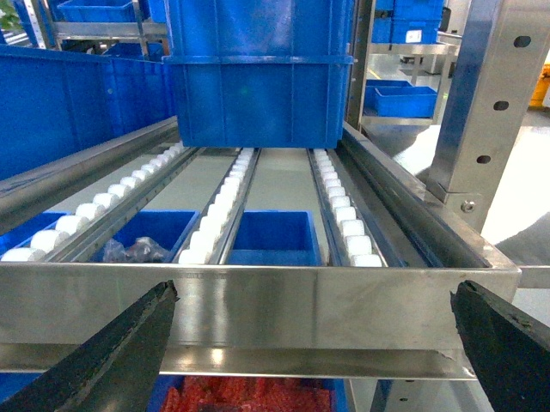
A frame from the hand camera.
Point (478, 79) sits 278 millimetres from the camera.
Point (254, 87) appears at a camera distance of 637 millimetres.
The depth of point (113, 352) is 71 millimetres.
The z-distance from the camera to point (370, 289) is 227 millimetres.
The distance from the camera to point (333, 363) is 265 millimetres.
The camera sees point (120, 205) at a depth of 434 millimetres.
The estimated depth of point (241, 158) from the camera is 617 millimetres.
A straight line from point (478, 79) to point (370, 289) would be 195 millimetres long.
